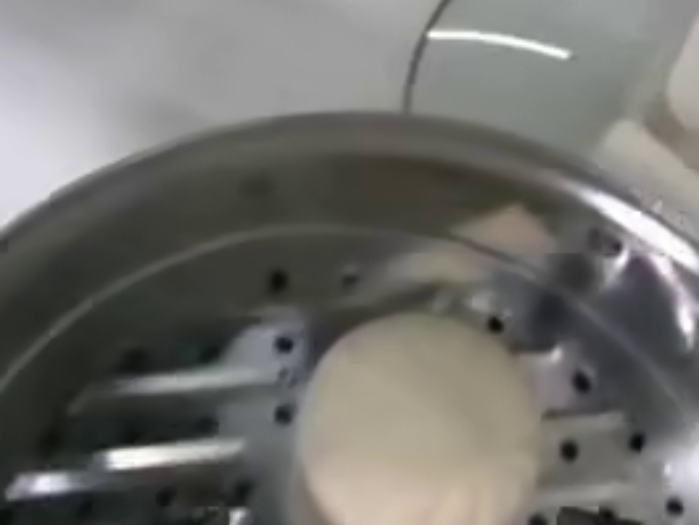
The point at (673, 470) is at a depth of 28.3 cm.
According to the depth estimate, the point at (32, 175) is 45.7 cm from the camera.
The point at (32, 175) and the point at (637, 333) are 31.7 cm apart.
